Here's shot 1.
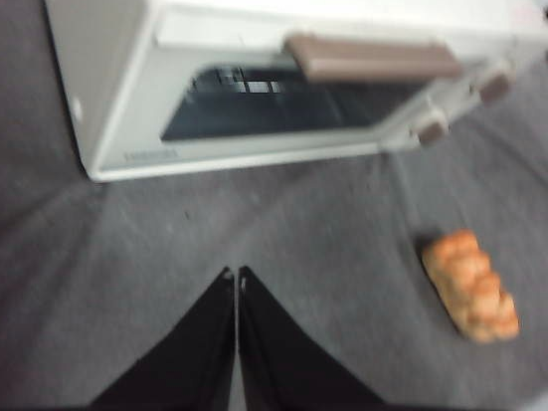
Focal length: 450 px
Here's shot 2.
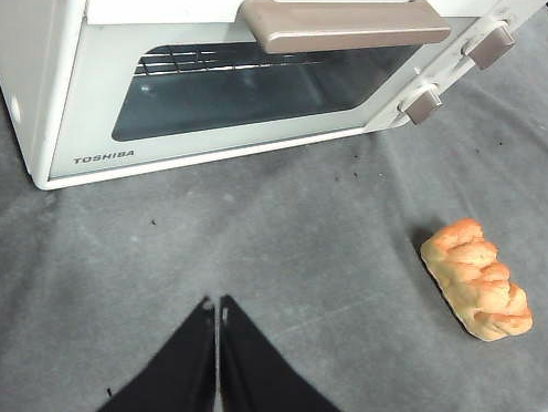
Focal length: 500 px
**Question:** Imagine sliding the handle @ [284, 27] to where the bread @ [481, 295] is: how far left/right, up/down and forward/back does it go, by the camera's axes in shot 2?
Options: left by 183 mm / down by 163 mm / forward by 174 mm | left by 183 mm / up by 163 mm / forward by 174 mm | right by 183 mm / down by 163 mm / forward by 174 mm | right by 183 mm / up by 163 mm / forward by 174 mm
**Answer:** right by 183 mm / down by 163 mm / forward by 174 mm

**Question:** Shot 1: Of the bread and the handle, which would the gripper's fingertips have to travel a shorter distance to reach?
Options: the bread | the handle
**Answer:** the handle

